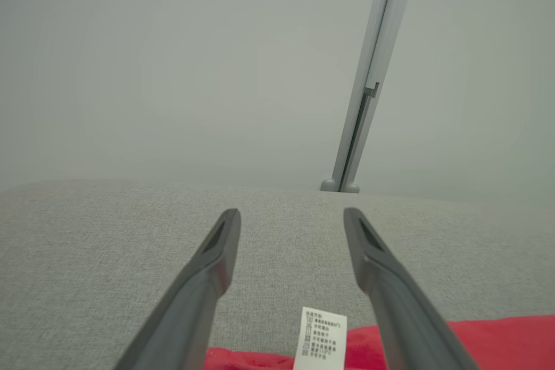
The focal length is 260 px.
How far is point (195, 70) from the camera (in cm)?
57.2
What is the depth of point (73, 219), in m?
0.268
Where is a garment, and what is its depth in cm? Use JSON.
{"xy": [552, 346], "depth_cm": 18.6}
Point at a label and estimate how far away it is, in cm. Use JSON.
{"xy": [320, 354], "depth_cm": 13.4}
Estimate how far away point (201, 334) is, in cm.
6.7
